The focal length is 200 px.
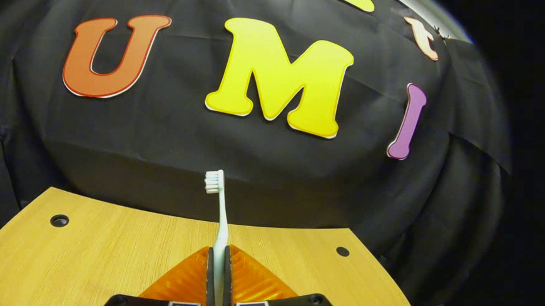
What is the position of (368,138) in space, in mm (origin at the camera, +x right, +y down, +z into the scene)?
(293, -52, 557)

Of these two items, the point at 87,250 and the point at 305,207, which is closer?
the point at 87,250

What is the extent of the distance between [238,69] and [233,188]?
32.9 cm

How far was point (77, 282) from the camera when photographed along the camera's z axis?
13.9 cm

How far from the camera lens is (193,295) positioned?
65mm

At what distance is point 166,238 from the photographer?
14.64 inches

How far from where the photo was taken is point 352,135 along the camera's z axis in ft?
1.76

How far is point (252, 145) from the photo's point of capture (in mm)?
471

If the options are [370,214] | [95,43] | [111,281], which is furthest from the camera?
[370,214]

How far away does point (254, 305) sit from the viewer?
6.0 cm

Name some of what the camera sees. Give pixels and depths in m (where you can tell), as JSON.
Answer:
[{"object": "thin white toothbrush", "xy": [221, 235]}, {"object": "wooden desktop", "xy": [104, 263], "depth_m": 0.218}]

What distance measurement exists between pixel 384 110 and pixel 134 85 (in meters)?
0.70

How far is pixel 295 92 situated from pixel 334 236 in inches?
20.74

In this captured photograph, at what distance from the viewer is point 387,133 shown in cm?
57.4

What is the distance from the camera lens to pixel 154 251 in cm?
31.7

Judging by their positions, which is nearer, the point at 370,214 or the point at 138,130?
the point at 138,130

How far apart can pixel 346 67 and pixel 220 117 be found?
1.269ft

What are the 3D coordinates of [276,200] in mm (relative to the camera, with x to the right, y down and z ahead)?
(15, 148, 536)
